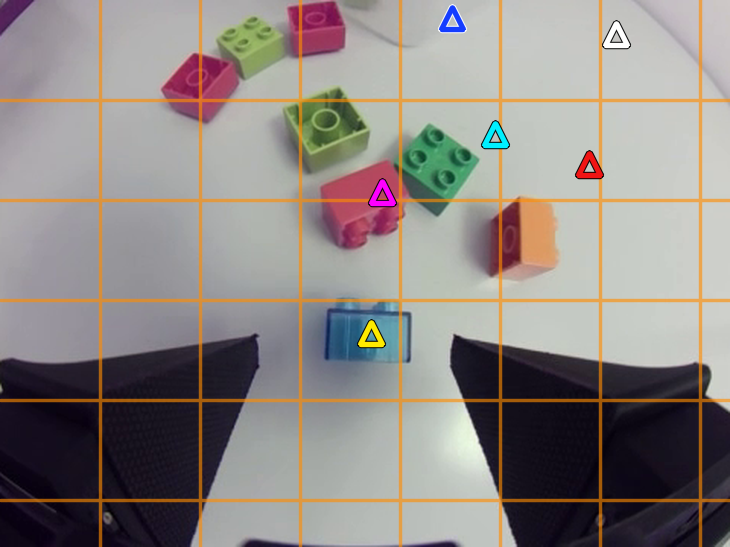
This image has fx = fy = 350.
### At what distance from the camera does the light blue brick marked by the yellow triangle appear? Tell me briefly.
About 126 mm from the camera.

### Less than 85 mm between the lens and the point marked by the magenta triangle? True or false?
False

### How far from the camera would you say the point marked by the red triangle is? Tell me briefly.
187 mm or so.

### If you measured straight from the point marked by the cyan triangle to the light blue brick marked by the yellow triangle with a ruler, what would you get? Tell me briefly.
Somewhere around 140 mm.

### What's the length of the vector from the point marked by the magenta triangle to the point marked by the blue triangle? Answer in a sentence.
I'd say 183 mm.

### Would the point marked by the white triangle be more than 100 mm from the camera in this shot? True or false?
True

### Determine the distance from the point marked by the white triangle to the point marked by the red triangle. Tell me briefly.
Roughly 238 mm.

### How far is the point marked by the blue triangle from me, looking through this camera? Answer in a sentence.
It's 204 mm away.

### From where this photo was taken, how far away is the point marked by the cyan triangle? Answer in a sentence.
That's 183 mm.

